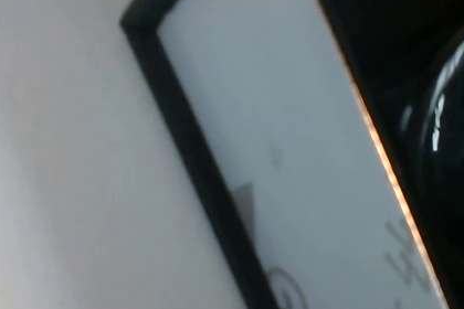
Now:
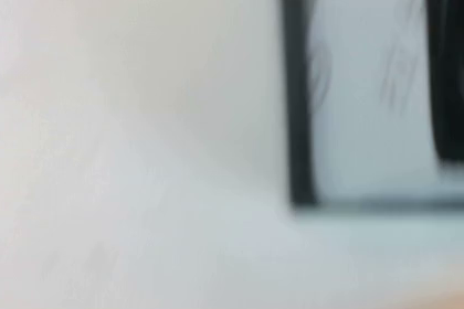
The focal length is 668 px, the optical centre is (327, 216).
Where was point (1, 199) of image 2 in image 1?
out of view
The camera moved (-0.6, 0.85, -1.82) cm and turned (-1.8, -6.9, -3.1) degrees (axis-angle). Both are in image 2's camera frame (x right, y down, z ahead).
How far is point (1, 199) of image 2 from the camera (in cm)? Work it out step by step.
Match in image 1: out of view, so can't triangulate
Depth by eye: about 8.9 cm
